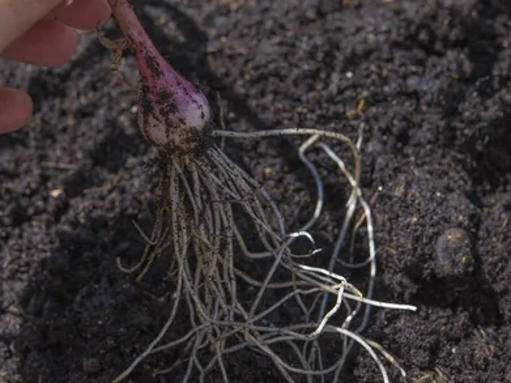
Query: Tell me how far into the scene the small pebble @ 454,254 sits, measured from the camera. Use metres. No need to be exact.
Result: 0.44m.
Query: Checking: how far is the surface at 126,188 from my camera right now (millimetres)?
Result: 474mm.
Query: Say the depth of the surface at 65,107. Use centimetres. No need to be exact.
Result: 50cm.
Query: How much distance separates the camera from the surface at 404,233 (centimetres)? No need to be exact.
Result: 45cm.
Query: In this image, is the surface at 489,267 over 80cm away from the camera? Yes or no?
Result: No.
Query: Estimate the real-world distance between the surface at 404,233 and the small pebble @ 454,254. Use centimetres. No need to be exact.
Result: 2cm.
